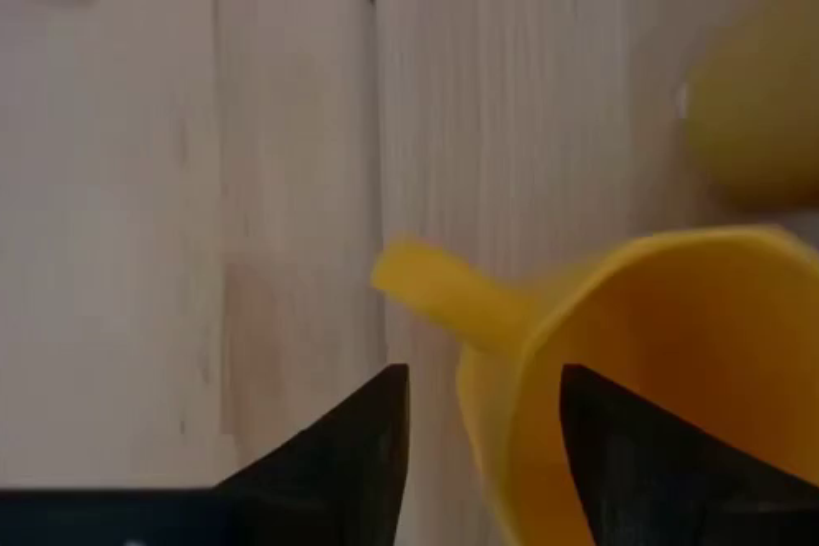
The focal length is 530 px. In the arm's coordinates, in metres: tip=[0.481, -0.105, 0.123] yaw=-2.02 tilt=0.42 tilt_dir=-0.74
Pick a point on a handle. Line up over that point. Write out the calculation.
Handle: pixel (434, 296)
Where the gripper would land: (446, 367)
Gap right in the picture ~ -0.012 m
Gap up in the picture ~ 0.020 m
Picture right, in the arm's axes = (cos(yaw), sin(yaw)) = (cos(-2.02), sin(-2.02)) = (-0.434, -0.901)
Picture up, in the arm's axes = (-sin(yaw), cos(yaw)) = (0.901, -0.434)
Move = gap right * picture right + gap up * picture up = -0.012 * (-0.434, -0.901) + 0.020 * (0.901, -0.434) = (0.023, 0.002) m
Target = tip + move = (0.481, -0.105) + (0.023, 0.002) = (0.504, -0.103) m
Length of the move = sqrt(0.023**2 + 0.002**2) = 0.023 m
Lined up already (within 0.02 m)? 0.023 >= 0.02, so no
